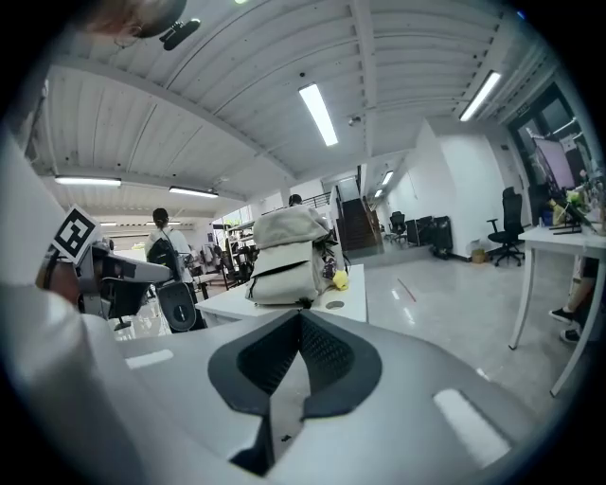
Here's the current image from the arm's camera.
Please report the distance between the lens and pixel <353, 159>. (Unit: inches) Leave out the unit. 125.6
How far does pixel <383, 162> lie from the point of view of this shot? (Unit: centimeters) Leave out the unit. 351.7
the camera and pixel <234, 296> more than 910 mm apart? No.
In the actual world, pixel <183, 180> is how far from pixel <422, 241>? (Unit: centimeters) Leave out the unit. 573.4
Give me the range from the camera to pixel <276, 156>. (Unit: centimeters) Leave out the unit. 281.6
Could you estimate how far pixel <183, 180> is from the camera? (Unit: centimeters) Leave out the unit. 249.1
